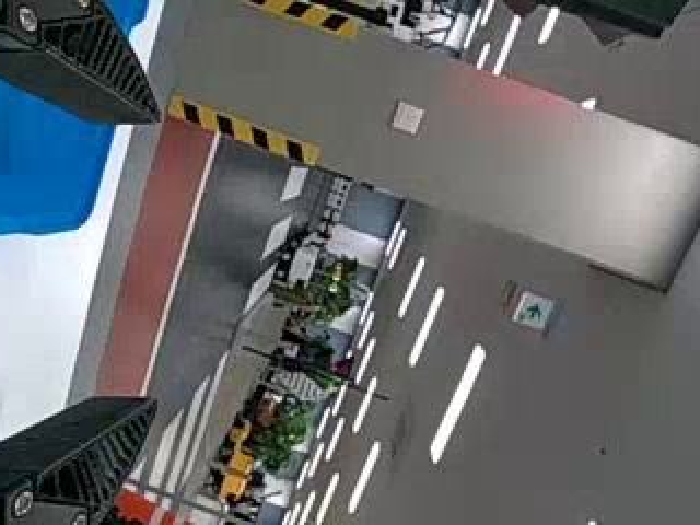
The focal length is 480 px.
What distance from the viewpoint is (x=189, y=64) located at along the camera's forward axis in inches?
91.28

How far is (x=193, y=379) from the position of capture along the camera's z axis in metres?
5.37

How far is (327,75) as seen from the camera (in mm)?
2309

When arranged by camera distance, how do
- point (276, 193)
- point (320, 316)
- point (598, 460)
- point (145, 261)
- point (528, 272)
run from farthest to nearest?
1. point (320, 316)
2. point (276, 193)
3. point (528, 272)
4. point (145, 261)
5. point (598, 460)

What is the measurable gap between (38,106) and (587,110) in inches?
95.76

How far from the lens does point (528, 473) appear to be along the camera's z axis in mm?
3138

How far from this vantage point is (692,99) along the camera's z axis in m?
2.78

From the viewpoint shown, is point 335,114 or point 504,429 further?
point 504,429

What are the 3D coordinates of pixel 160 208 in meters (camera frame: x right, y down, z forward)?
(-1.153, -0.327, 2.835)

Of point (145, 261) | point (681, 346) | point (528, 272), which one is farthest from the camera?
point (528, 272)

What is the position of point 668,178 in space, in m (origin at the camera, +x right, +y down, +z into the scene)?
(1.539, -0.409, 2.330)

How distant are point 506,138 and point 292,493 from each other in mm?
11936

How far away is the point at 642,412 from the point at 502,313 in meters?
2.25

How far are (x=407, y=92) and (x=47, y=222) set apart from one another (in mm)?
2139

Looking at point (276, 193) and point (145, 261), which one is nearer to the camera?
point (145, 261)

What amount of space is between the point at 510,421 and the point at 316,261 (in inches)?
299.15

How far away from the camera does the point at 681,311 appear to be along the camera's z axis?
7.514ft

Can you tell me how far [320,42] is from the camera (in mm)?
2286

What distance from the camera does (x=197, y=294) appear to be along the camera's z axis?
4.37 m

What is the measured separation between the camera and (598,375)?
274.5 centimetres

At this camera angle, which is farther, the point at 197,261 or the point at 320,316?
the point at 320,316

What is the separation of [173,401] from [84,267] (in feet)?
15.07

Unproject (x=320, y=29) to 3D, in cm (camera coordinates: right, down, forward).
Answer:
(-14.5, -113.1, 227.7)
